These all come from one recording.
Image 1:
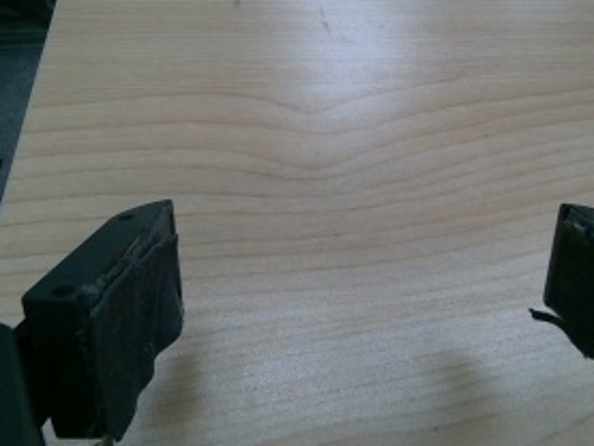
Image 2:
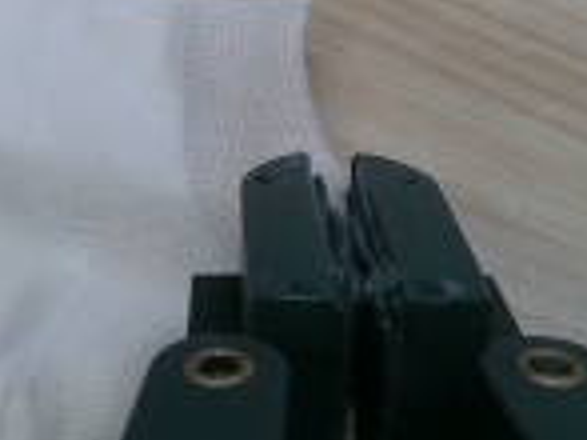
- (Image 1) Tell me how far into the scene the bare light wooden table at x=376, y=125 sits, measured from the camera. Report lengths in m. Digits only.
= 0.156
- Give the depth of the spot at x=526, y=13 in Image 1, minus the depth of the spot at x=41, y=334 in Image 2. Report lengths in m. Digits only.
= 0.108
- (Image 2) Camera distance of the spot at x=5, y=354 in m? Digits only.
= 0.094
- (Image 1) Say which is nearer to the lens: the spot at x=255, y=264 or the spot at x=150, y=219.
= spot at x=150, y=219
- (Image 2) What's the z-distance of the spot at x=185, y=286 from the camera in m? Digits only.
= 0.096
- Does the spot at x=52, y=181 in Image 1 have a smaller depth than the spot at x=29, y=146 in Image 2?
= No
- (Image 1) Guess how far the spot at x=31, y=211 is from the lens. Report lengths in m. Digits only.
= 0.130
